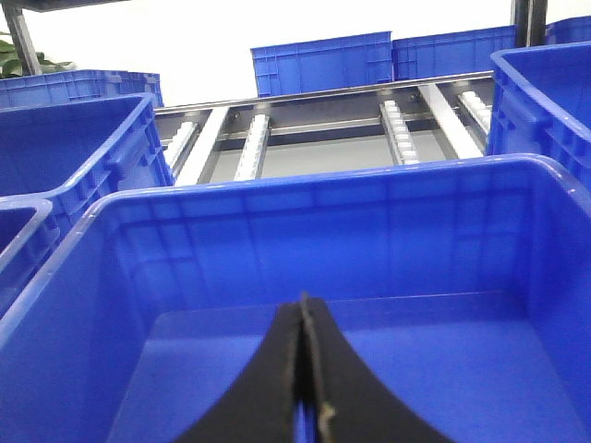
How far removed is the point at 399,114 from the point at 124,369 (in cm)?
77.9

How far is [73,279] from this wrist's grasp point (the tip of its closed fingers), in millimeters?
323

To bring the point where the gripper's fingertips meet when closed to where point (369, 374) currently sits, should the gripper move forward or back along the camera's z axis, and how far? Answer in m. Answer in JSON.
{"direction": "back", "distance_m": 0.036}

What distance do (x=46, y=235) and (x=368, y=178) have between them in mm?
309

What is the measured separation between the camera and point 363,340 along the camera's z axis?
0.46m

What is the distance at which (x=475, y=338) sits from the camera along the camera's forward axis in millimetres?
448

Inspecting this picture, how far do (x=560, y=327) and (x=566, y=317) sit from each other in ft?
0.05

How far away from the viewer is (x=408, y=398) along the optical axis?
40.2 centimetres

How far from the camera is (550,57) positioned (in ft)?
2.23

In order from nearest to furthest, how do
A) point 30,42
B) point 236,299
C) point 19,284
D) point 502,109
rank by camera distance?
point 19,284
point 236,299
point 502,109
point 30,42

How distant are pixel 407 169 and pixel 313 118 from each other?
691 mm

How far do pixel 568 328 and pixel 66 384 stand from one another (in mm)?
405

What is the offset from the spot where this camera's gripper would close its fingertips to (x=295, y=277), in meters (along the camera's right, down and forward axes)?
(0.000, 0.040, 0.375)

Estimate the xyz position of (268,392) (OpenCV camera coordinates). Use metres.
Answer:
(-0.004, 0.030, 0.074)

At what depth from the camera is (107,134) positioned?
76.0 centimetres

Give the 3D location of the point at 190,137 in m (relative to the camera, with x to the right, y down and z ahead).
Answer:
(-0.228, -0.163, 1.018)

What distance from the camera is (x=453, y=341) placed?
44.8cm

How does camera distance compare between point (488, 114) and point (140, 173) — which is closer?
point (140, 173)

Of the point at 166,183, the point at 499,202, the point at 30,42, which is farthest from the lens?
the point at 30,42

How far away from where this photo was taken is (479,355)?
430mm

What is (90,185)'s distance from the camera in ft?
1.72

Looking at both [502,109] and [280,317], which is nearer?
[280,317]

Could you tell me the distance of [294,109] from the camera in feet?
3.54

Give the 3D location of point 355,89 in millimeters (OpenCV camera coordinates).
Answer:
(151, -291, 1087)

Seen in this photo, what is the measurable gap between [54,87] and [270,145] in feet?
2.74

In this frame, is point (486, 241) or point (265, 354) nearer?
point (265, 354)

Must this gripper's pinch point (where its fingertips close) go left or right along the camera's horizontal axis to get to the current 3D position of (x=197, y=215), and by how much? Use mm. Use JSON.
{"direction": "left", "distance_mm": 98}
